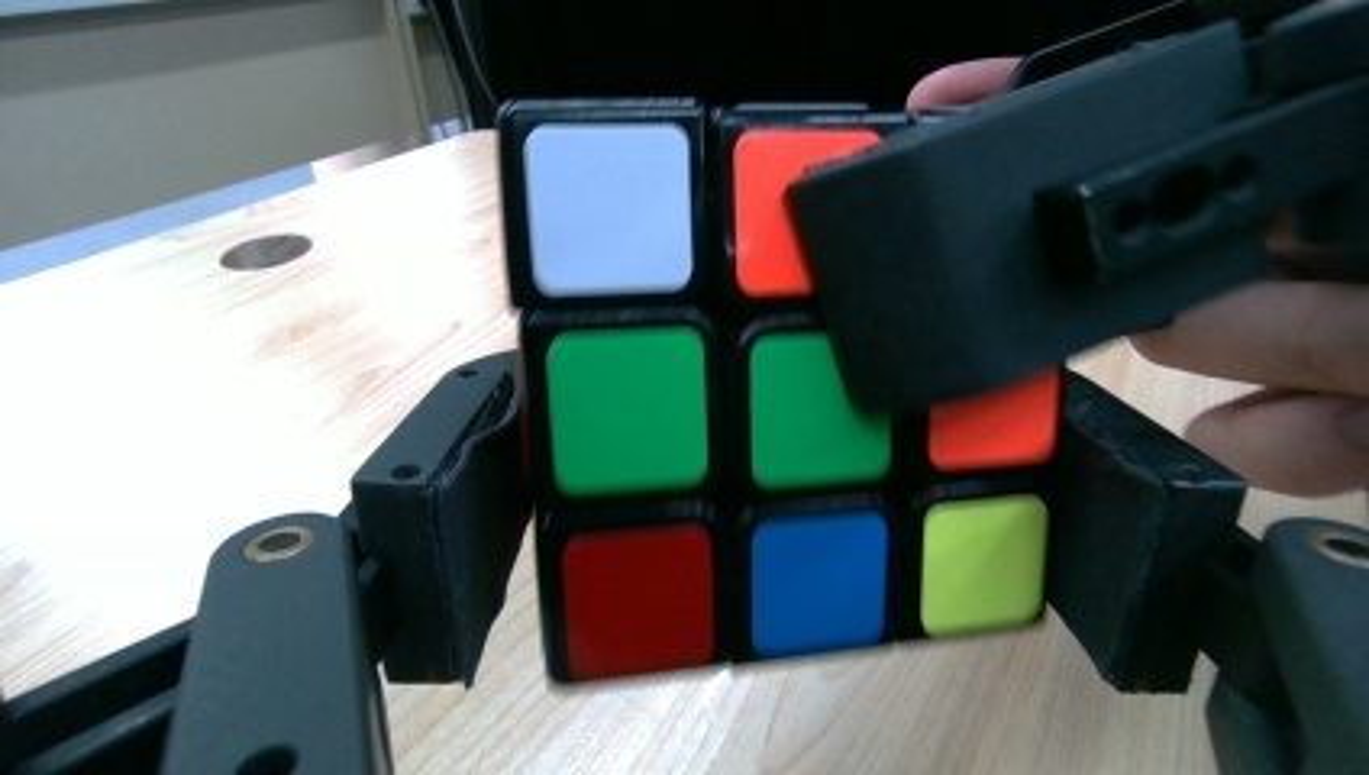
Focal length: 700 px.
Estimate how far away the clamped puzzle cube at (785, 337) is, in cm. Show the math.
Physical size ≈ 5.8 cm
Opposite edges: (763, 109), (816, 649)
Apparent size = √((816 - 763)² + (649 - 109)²) = 543 px
Distance from the camera = focal length × physical size / apparent size = 700 × 5.8 / 543 = 7.5 cm
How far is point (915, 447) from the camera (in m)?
0.076
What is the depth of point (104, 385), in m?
0.298
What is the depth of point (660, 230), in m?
0.067
